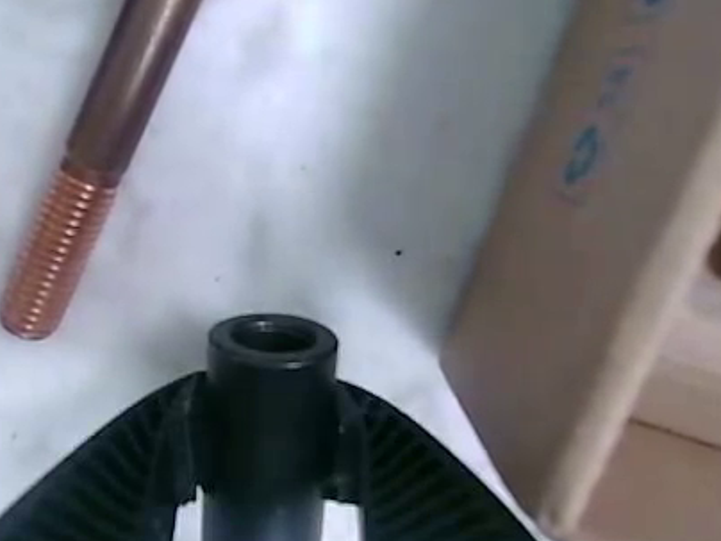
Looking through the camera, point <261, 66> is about 12.4 cm away.
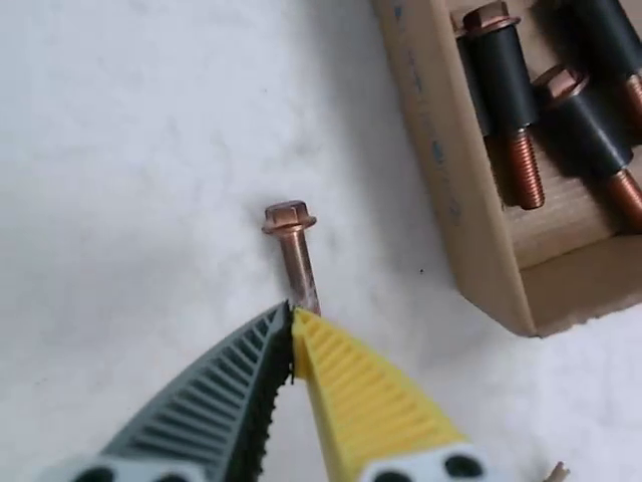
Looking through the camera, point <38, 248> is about 17.9 cm away.
